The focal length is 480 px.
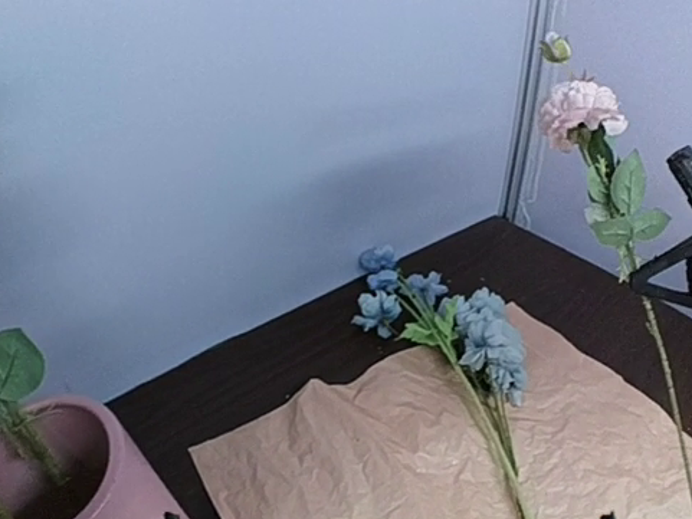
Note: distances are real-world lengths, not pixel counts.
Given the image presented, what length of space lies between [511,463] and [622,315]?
380 mm

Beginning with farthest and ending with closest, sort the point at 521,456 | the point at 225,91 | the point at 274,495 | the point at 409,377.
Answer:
the point at 409,377 → the point at 225,91 → the point at 521,456 → the point at 274,495

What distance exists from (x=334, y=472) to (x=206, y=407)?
0.188 meters

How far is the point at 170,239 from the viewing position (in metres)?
0.546

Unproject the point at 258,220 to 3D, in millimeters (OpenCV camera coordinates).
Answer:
(-113, -51, 618)

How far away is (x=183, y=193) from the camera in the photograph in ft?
1.753

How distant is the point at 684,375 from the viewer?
56.7 centimetres

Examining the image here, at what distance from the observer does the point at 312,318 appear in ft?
2.260

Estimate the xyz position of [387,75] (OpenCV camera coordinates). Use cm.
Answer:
(5.6, -26.2, 65.4)

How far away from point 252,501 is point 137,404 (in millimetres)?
219

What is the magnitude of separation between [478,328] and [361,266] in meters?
0.262

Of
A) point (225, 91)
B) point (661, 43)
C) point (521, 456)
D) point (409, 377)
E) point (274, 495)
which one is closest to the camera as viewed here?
point (274, 495)

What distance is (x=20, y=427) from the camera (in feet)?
0.624

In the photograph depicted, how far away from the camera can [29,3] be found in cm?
34.1

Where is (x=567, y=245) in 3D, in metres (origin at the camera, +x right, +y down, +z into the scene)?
(0.457, -0.036, 0.930)

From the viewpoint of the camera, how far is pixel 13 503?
183 millimetres

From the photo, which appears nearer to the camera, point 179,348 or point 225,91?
point 225,91

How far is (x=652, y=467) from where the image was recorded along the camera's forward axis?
17.25 inches

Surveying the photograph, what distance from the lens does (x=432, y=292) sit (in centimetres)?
70.1

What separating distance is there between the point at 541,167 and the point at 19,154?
2.929 feet

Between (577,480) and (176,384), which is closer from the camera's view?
(577,480)

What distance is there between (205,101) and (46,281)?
26.1 centimetres

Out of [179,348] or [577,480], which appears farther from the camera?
[179,348]
